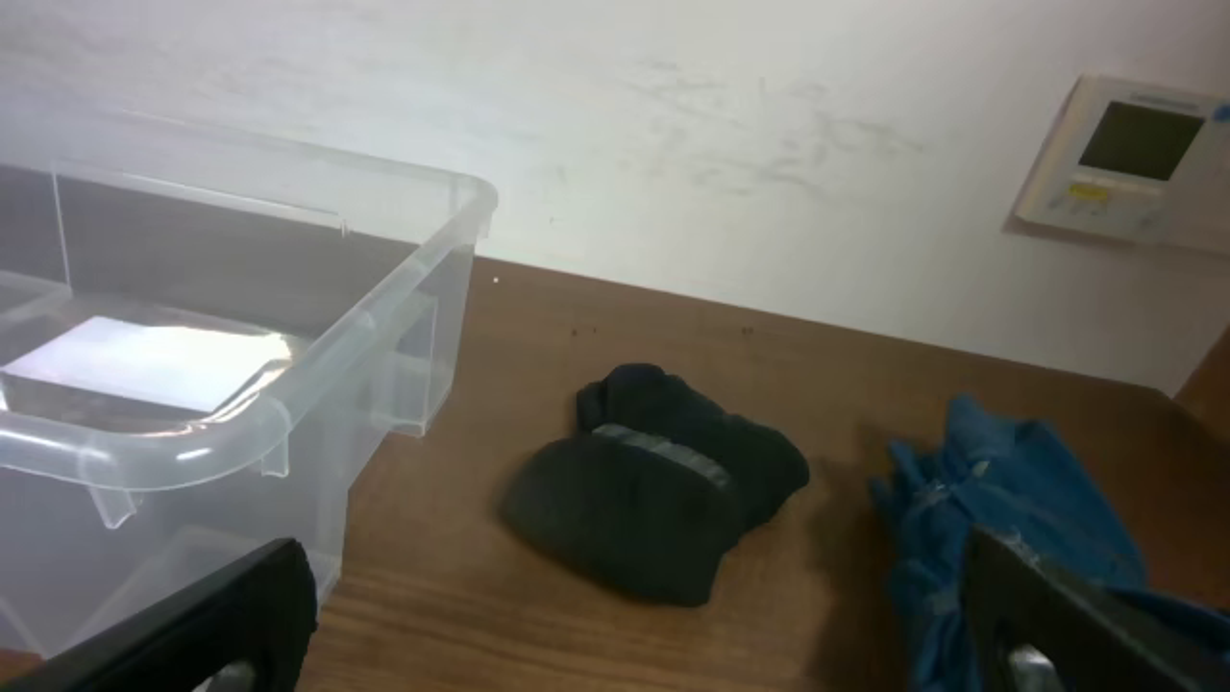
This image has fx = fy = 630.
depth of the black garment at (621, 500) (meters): 0.30
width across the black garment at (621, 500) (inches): 4
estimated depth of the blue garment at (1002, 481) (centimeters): 34
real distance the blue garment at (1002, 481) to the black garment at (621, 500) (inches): 9
